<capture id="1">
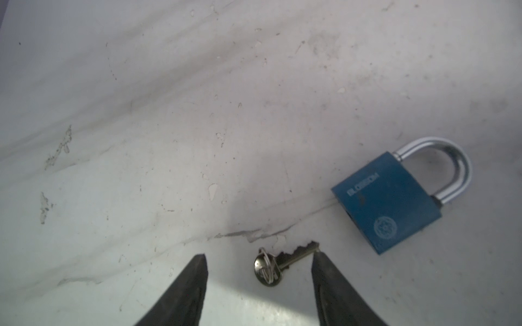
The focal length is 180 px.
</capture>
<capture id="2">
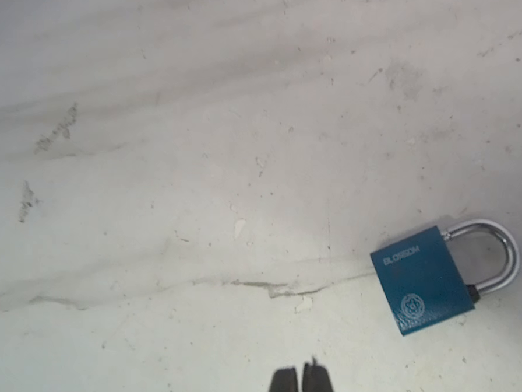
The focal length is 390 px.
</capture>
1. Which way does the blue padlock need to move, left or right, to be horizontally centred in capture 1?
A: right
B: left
B
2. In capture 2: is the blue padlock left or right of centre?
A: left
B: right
B
